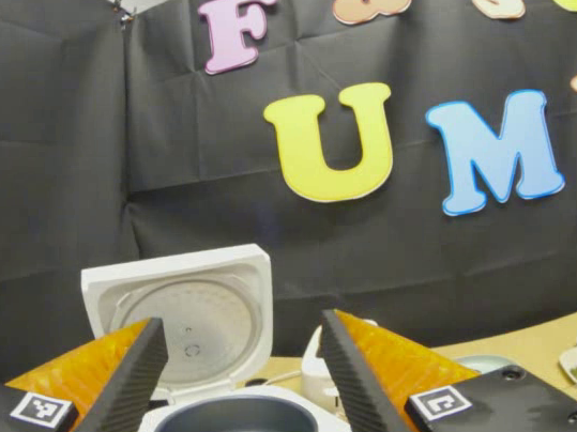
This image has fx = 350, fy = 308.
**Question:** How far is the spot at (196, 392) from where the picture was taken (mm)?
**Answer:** 459 mm.

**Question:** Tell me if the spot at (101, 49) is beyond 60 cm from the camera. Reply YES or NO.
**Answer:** YES.

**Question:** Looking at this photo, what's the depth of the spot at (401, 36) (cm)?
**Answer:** 79.8 cm.

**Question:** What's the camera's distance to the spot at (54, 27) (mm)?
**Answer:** 777 mm.

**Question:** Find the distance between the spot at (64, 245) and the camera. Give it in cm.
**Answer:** 81.8 cm.

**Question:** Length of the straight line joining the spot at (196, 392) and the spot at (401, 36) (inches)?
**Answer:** 41.2 in.

